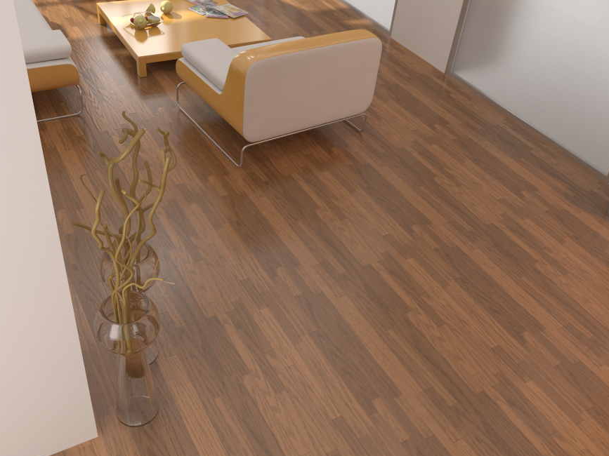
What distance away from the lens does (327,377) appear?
8.04 feet

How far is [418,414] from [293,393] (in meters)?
0.48

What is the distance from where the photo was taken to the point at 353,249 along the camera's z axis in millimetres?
3063

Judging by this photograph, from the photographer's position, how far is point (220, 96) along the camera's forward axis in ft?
11.2

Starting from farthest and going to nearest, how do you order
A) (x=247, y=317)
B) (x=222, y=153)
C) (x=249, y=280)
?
(x=222, y=153), (x=249, y=280), (x=247, y=317)

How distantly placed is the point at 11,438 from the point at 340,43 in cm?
245

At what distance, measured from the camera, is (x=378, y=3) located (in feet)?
17.2

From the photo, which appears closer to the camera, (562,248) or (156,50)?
(562,248)

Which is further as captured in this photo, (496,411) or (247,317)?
(247,317)

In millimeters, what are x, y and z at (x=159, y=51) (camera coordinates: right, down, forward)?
(-986, -1198, 4207)

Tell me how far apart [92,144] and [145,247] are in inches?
62.7

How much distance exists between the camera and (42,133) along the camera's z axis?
357 cm

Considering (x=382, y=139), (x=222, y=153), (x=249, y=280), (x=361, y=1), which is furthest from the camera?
(x=361, y=1)

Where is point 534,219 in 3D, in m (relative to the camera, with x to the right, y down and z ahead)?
(1.25, -0.04, 3.40)

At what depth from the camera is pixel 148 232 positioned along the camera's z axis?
3005 mm

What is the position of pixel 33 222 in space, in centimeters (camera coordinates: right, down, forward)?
(-66, -1, 151)

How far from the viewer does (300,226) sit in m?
3.15

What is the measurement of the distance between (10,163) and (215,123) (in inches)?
98.6

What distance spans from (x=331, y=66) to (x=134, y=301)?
1.91m

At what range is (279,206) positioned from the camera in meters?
3.27

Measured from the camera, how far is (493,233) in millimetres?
3272

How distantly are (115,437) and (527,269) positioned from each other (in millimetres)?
2051

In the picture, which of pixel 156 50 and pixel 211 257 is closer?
pixel 211 257
